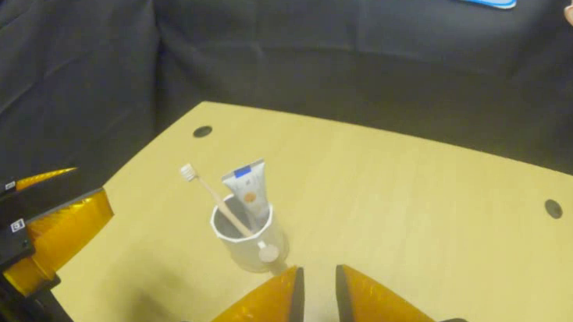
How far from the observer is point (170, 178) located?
1.711ft

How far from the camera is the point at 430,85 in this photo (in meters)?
0.506

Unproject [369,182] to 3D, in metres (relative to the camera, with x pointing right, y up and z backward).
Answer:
(0.156, -0.043, -0.463)

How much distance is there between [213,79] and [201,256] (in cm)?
73.6

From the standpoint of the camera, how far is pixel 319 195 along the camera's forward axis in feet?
1.468

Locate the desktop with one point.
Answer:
(443,228)

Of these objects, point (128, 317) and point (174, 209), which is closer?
point (128, 317)

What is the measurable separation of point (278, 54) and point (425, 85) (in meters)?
0.403

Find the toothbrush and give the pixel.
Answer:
[241, 228]

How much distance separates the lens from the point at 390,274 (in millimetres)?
314

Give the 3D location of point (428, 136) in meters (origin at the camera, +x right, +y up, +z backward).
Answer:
(0.366, 0.079, -0.594)

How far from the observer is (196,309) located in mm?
291

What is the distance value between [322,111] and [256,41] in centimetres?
30.9

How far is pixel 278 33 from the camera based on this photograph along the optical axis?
0.626m

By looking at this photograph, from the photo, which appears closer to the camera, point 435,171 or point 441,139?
point 435,171

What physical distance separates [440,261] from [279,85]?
0.661 metres

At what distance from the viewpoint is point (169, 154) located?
1.963 ft

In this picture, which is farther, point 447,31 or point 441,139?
point 441,139

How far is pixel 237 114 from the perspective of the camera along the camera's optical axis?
0.719m
